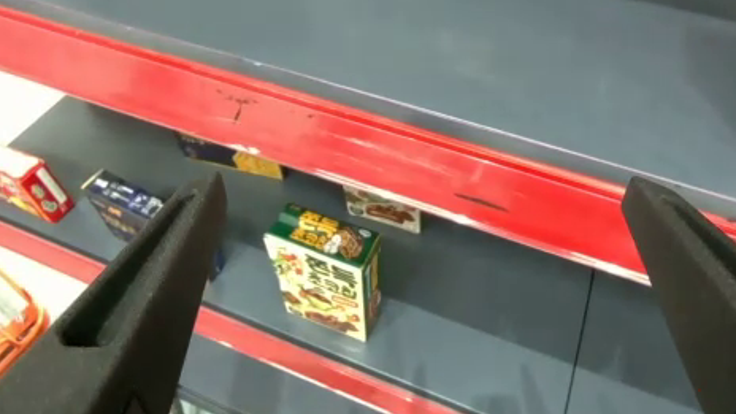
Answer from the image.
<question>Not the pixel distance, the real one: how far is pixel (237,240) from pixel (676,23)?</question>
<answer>56.4 cm.</answer>
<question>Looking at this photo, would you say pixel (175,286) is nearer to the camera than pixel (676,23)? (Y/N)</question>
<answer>Y.</answer>
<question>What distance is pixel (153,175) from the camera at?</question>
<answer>79.1 cm.</answer>
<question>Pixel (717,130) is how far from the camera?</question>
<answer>25.5 cm.</answer>
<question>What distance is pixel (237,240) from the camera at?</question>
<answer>72.0 cm.</answer>
